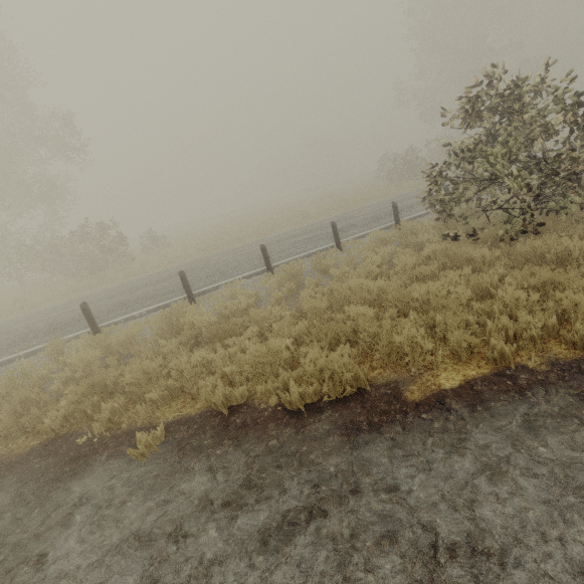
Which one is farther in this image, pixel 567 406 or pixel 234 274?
pixel 234 274

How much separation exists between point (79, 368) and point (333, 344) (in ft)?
15.8

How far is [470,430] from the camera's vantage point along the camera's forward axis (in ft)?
11.1

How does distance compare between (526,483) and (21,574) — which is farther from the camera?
(21,574)

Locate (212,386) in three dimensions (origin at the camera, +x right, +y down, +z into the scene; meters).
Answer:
(-1.23, 1.47, 5.15)

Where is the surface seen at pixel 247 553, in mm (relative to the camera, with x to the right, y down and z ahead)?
(-384, 2310, 2957)

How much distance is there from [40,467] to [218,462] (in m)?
2.86

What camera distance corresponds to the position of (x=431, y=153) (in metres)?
30.0

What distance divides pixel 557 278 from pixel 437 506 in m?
3.88

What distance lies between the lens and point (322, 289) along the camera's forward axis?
24.7 feet

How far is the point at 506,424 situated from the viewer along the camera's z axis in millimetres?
3330

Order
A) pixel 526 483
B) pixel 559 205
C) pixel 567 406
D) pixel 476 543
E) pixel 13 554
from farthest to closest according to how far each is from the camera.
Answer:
pixel 559 205, pixel 13 554, pixel 567 406, pixel 526 483, pixel 476 543

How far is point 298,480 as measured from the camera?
3453 mm

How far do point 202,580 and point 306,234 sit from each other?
12809mm

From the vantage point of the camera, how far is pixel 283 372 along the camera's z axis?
15.8 ft

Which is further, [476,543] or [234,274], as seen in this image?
[234,274]

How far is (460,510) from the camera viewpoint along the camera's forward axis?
108 inches

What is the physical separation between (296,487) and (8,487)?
415 centimetres

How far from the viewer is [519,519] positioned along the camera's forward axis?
2.56 metres

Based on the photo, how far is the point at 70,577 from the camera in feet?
10.6

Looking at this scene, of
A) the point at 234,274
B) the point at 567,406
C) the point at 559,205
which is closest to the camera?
the point at 567,406
